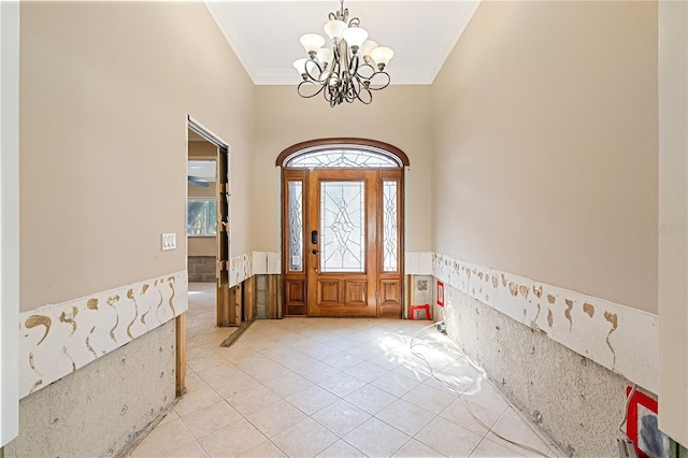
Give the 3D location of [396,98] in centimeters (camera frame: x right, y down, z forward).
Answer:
(74, -186, 429)

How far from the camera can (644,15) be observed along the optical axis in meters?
1.28

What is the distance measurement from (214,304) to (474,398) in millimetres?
4281

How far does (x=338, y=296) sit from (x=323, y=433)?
2.50 metres

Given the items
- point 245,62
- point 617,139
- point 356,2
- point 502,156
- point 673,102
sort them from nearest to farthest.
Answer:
point 673,102, point 617,139, point 502,156, point 356,2, point 245,62

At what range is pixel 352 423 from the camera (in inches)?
79.7

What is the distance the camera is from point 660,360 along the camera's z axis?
617 mm

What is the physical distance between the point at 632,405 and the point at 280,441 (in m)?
1.84

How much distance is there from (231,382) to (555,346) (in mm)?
2428

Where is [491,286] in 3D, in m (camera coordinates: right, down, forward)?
(1.24, 0.48, 2.54)

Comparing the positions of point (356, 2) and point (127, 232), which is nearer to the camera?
point (127, 232)

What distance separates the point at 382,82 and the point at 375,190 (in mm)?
1550

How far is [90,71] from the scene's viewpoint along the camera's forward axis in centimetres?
153

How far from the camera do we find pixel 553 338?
5.99ft

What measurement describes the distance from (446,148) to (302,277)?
2621 mm

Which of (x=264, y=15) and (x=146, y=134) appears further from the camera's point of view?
(x=264, y=15)

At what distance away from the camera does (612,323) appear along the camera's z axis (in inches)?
56.6

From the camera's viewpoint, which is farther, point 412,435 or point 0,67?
point 412,435

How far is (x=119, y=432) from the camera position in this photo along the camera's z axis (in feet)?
5.74

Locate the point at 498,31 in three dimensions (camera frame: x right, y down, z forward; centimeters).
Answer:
(125, -160, 245)

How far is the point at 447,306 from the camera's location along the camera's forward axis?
145 inches

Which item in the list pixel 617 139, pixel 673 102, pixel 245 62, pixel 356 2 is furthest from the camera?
pixel 245 62

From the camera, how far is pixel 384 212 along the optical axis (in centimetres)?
440
